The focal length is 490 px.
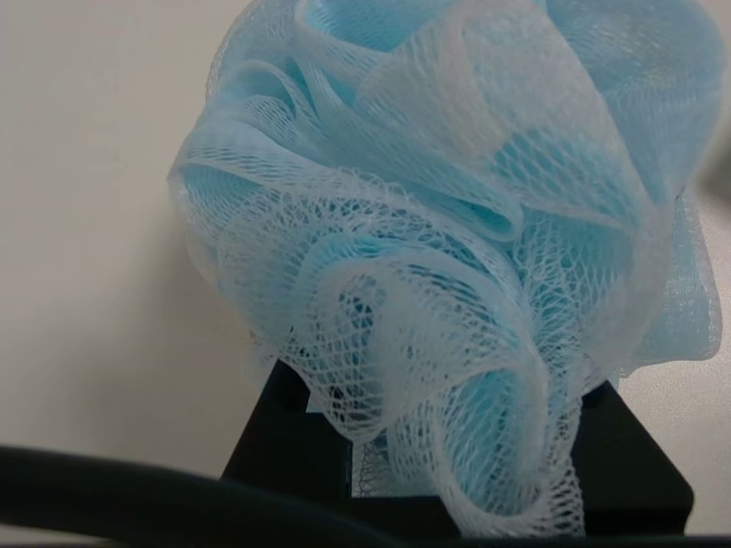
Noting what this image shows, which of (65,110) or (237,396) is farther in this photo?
(65,110)

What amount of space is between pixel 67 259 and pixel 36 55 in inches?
4.74

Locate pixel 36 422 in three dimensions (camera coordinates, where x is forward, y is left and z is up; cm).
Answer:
(23.3, 15.5, -7.0)

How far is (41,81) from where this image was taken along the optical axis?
267mm

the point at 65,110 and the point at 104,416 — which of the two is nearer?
the point at 104,416

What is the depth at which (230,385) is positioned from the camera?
0.223m

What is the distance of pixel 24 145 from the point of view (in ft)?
0.856

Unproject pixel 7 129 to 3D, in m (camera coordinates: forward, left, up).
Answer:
(0.264, 0.192, 0.078)

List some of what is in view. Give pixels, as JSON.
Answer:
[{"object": "pouf", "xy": [440, 199]}]

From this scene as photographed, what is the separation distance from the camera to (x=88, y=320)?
0.782 feet

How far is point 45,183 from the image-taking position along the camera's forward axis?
0.255m

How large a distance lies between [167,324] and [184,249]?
0.037 meters

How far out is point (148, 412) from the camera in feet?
0.742

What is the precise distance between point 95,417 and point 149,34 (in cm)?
19.8

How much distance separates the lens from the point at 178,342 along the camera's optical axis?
230mm

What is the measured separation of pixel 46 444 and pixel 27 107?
176 mm

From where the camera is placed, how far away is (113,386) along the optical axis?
0.757 ft
